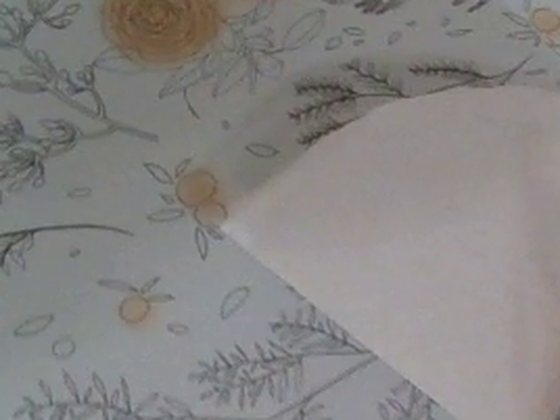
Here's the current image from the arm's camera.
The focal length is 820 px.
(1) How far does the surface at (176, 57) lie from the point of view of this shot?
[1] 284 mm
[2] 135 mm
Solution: 1
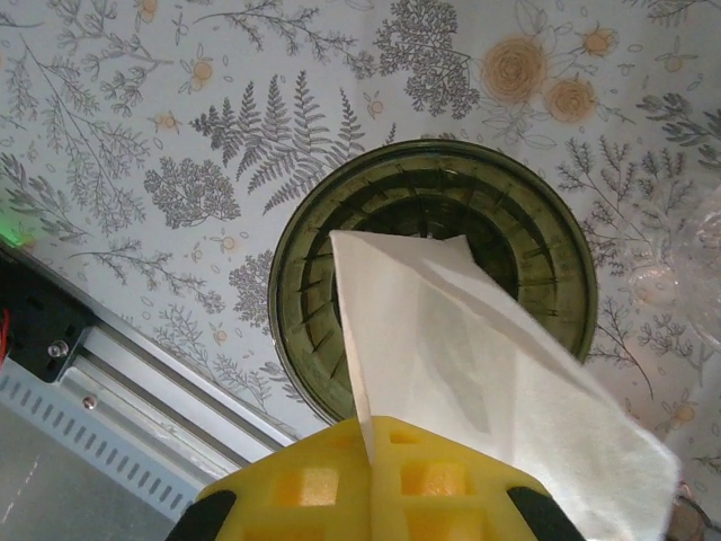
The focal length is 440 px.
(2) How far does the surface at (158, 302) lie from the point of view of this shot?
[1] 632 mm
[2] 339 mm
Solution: 2
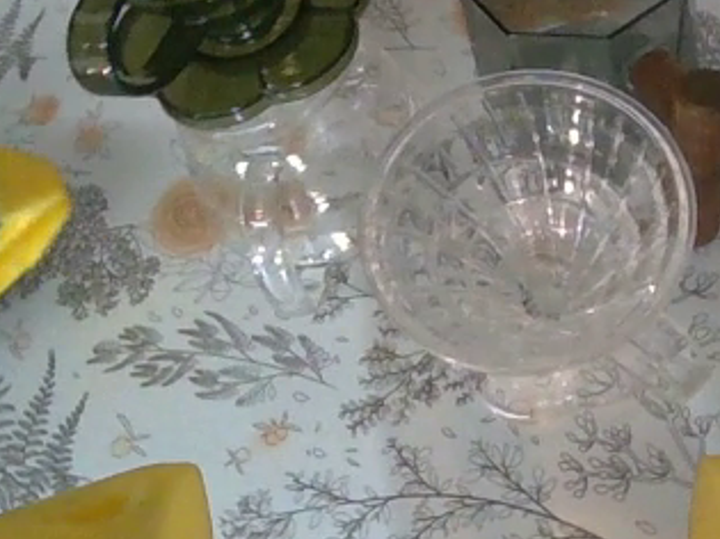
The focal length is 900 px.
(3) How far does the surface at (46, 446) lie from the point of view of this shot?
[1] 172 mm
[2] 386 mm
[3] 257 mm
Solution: 2
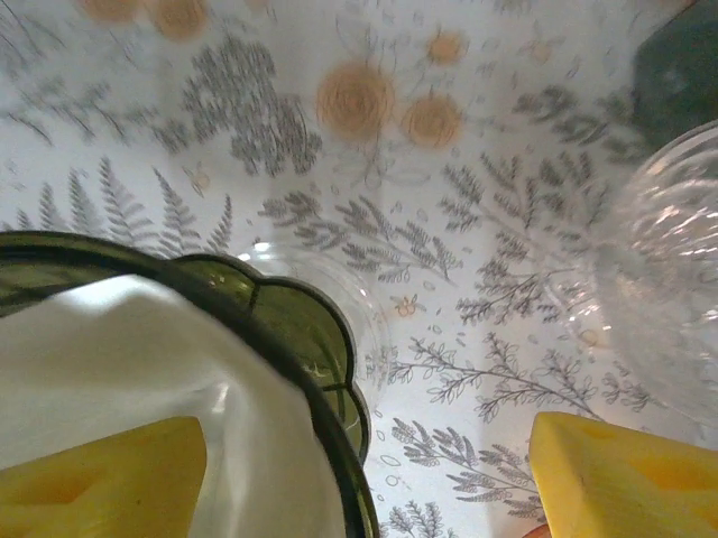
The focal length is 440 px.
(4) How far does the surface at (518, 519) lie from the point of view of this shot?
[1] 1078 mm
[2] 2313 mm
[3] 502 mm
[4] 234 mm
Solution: 4
